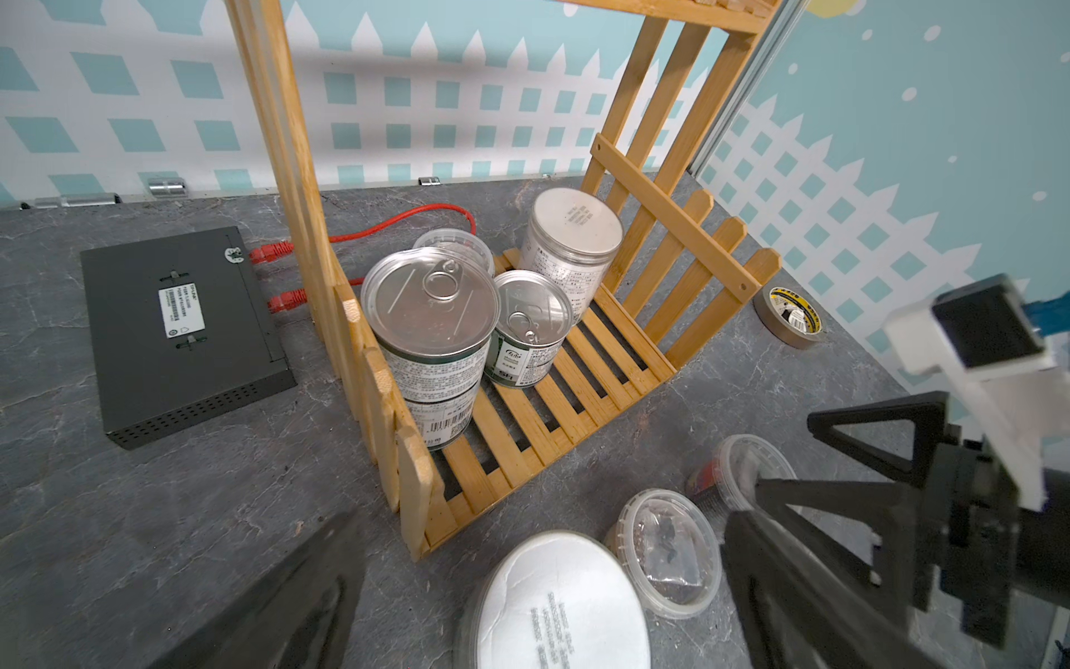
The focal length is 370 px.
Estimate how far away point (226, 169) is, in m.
0.404
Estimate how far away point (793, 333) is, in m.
0.498
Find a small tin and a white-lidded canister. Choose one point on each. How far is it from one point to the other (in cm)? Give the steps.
Small tin: at (533, 328), depth ≈ 29.6 cm
White-lidded canister: at (574, 235), depth ≈ 31.6 cm
Offset across the image ≈ 8.1 cm
Depth offset = 31.6 − 29.6 = 2.0 cm
Total distance = √(offset across the image² + depth offset²) = √(8.1² + 2.0²) = 8.3 cm
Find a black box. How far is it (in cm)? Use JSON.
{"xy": [187, 349], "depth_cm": 26.5}
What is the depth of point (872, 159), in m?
0.563
